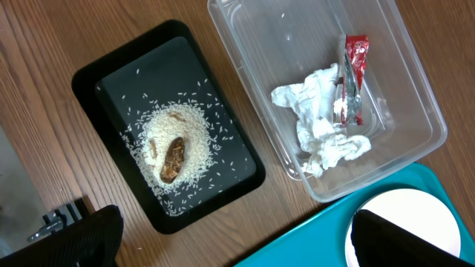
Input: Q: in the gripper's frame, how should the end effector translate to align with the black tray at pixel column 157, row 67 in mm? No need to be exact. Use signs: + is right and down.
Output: (-124, -2)
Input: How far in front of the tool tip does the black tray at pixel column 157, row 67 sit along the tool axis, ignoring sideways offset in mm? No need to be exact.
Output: 306
